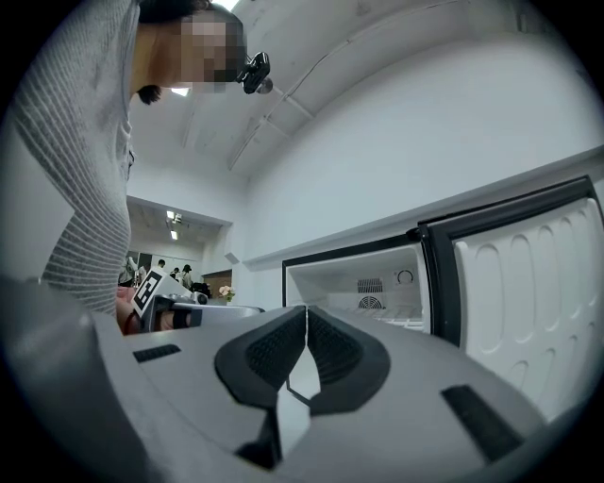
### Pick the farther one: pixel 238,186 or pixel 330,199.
pixel 238,186

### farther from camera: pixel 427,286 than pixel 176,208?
Nope

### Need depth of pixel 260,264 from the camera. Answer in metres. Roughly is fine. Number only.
1.9

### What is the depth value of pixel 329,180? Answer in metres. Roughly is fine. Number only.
1.2

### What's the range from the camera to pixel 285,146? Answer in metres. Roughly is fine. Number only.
1.9

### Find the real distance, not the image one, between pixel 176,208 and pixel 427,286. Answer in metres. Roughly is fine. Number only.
2.7

